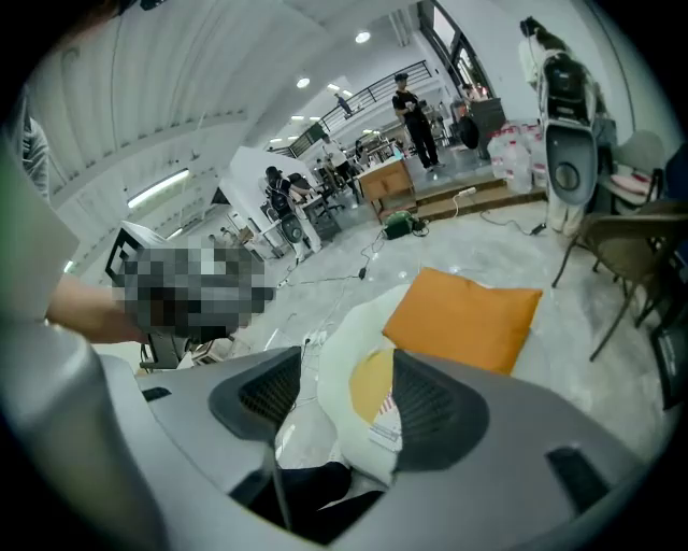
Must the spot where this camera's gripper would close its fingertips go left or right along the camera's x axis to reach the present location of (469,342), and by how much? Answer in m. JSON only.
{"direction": "right", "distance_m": 0.369}

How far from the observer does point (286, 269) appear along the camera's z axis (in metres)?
2.857

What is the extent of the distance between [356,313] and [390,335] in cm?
21.9

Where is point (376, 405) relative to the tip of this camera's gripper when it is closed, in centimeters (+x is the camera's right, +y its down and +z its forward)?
(12.1, 41.2, 35.9)

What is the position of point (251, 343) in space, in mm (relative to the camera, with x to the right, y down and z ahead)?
(-1024, 801, 1568)

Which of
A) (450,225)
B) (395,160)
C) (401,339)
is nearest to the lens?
(401,339)

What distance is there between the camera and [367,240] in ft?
6.787

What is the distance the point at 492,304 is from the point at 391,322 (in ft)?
1.342

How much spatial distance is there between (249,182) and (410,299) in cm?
462.2

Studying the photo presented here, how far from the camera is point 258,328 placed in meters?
1.745

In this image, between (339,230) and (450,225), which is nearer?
(450,225)

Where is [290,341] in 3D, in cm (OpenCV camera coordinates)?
(-45.1, 59.9, 128.6)

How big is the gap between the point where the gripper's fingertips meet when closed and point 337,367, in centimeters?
66.3

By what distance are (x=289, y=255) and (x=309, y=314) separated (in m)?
2.360

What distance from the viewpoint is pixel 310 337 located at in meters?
1.196

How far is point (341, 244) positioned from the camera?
94.78 inches

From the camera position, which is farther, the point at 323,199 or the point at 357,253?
the point at 323,199

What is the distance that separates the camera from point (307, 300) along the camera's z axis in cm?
165.7

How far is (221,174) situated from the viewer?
2.941m

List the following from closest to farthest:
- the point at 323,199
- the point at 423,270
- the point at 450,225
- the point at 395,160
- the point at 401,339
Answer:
the point at 401,339 → the point at 423,270 → the point at 450,225 → the point at 395,160 → the point at 323,199

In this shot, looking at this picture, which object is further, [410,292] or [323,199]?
[323,199]

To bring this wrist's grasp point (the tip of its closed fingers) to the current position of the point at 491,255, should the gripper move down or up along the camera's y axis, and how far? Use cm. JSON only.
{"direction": "up", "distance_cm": 16.1}

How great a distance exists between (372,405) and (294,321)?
118.1 centimetres

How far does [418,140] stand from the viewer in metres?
2.116

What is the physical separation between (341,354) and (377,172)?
1912 mm

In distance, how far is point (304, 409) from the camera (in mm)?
749

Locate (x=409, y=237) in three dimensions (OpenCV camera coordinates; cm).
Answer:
(68.0, -35.5, 161.0)
